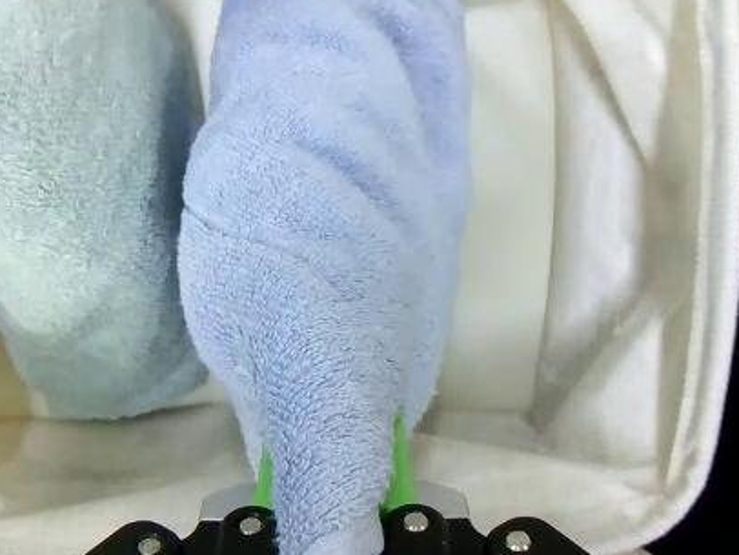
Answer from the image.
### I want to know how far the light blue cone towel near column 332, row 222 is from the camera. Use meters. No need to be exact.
Approximately 0.15 m

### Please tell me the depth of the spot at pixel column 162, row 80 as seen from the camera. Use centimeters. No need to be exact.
Approximately 20 cm

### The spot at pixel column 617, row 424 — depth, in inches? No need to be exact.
Approximately 9 in

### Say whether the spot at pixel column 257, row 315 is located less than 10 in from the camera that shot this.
Yep

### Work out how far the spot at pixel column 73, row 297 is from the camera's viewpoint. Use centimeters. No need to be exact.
Approximately 19 cm

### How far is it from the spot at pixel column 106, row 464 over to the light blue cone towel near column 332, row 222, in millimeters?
Approximately 148 mm

